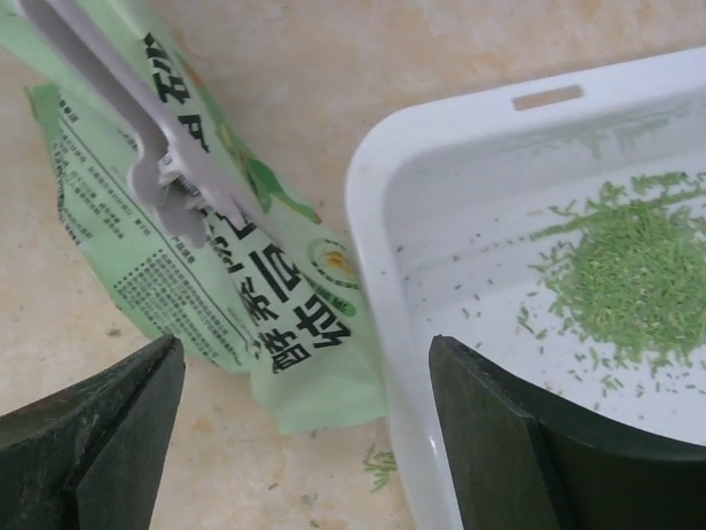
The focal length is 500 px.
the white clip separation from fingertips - 83mm
